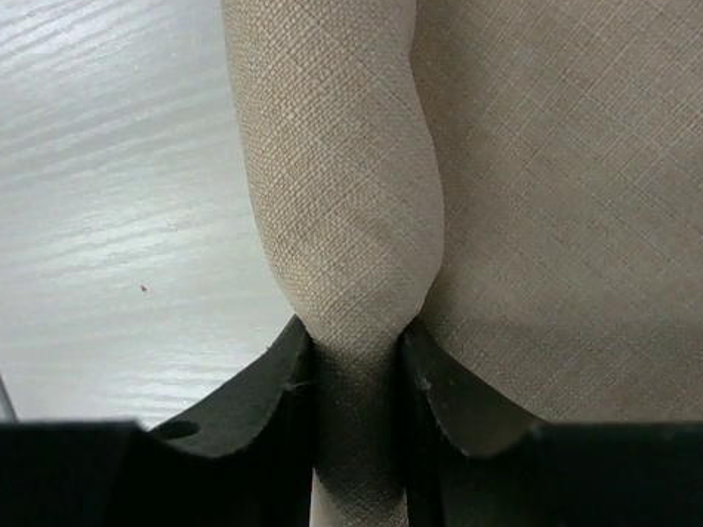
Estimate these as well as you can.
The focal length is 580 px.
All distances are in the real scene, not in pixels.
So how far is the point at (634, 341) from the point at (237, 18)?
About 11.1 cm.
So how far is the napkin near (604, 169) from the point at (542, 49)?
About 2.8 cm.
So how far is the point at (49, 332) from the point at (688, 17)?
About 21.9 cm.
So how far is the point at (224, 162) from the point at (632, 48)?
About 10.4 cm.
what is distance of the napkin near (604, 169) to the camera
Close to 12.1 cm.
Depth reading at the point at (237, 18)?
Maybe 11.3 cm.
